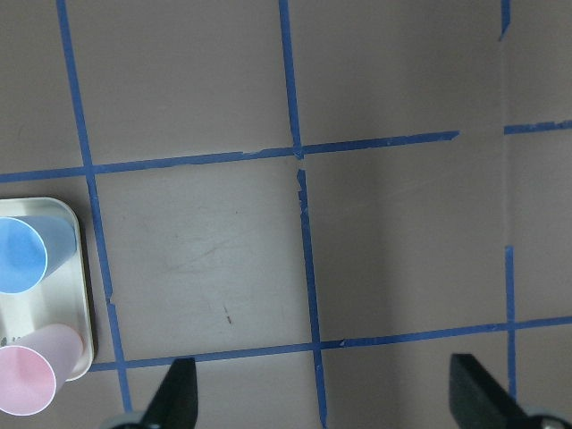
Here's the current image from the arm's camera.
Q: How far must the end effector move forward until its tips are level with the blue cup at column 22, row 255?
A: That'd be 29.9 centimeters.
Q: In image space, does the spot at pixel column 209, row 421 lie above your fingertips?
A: No.
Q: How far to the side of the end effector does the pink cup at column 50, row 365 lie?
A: Close to 25.4 centimeters left.
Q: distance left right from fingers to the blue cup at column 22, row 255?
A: From here, 31.2 centimeters left.
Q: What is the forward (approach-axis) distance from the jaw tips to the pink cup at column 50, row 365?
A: 24.1 centimeters forward.
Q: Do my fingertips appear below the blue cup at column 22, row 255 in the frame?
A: Yes.
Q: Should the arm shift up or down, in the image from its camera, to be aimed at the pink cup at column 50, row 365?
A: The gripper should go down.
